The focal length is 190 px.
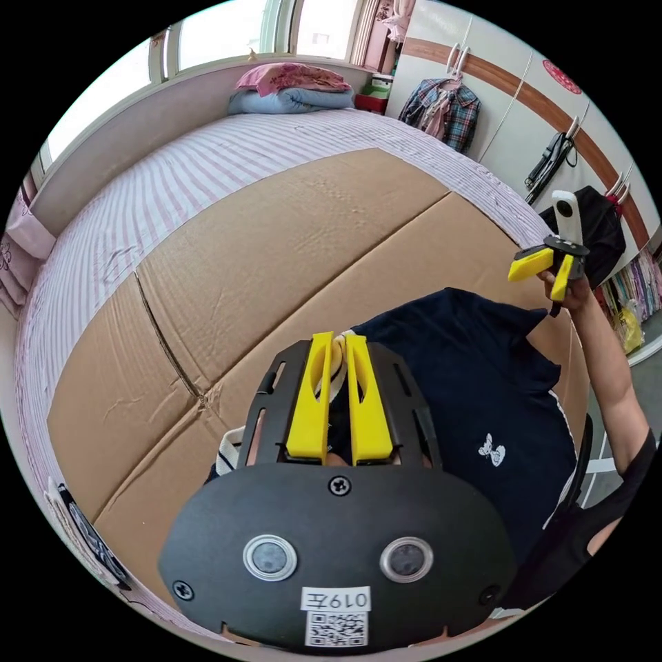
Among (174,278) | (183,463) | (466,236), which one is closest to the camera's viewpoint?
(183,463)

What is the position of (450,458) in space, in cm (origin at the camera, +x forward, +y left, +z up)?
(18.2, -14.2, -15.1)

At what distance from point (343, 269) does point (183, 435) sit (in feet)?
0.993

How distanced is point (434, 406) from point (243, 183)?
0.568 metres

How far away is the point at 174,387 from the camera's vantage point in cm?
18.7

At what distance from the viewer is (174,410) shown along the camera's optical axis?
17.9cm

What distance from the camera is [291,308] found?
0.238m

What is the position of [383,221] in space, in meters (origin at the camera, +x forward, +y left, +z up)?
(0.310, -0.088, 0.207)

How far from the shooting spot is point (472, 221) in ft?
1.189

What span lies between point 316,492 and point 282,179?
47.4 centimetres

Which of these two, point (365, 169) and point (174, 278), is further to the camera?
point (365, 169)

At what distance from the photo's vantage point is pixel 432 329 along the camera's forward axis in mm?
235

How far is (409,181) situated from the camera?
0.384 meters

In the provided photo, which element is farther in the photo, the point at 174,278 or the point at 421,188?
the point at 421,188

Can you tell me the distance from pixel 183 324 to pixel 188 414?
116 mm

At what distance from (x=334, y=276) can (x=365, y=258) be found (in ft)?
0.196

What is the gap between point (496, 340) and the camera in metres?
0.237

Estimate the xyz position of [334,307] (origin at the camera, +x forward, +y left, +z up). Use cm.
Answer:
(24.5, -0.1, 3.6)

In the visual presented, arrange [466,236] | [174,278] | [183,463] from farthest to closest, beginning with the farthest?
[466,236]
[174,278]
[183,463]

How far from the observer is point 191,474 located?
0.517 feet

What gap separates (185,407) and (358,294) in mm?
265

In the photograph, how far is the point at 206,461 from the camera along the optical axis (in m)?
0.167

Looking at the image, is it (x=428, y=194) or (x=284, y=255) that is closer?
(x=284, y=255)
